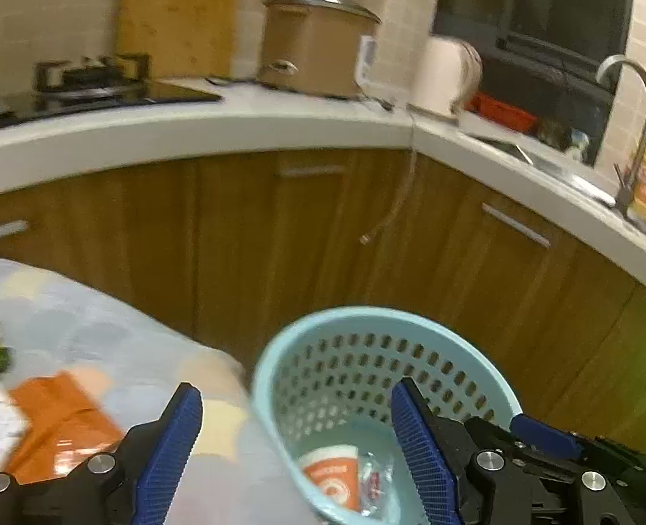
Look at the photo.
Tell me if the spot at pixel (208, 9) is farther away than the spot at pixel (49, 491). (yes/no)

yes

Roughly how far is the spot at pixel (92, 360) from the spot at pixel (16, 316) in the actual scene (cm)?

approximately 8.7cm

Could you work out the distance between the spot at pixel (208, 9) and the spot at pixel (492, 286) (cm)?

approximately 93.5cm

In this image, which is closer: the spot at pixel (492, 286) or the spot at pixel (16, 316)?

the spot at pixel (16, 316)

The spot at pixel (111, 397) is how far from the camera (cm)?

approximately 19.7cm

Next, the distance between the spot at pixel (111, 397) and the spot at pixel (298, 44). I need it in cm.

approximately 75.7cm

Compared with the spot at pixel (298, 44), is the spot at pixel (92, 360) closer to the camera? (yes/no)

yes

